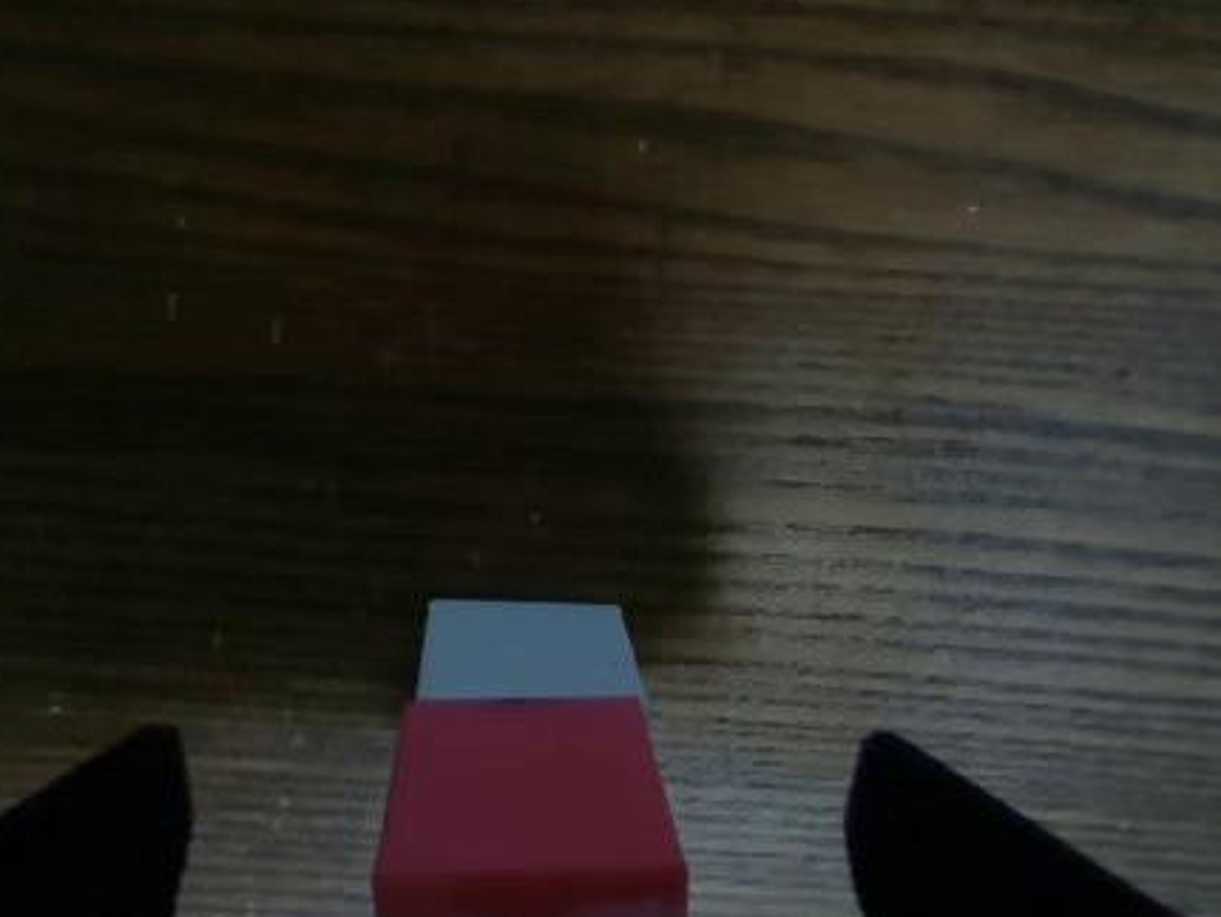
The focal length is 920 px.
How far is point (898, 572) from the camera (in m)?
0.125
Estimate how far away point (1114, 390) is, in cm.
11.9
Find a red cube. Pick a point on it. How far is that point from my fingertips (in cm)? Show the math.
Where the fingertips would meet: pixel (509, 787), depth ≈ 9.7 cm
Red cube: pixel (529, 870), depth ≈ 7.6 cm
Ahead = object depth − fingertip depth = 7.6 − 9.7 = -2.1 cm
Right of the fingertips ≈ 0.2 cm
Down from the fingertips ≈ -0.1 cm
Total distance = √(ahead² + right² + down²) = √((-2.1)² + 0.2² + (-0.1)²) = 2.1 cm
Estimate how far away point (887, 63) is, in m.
0.108
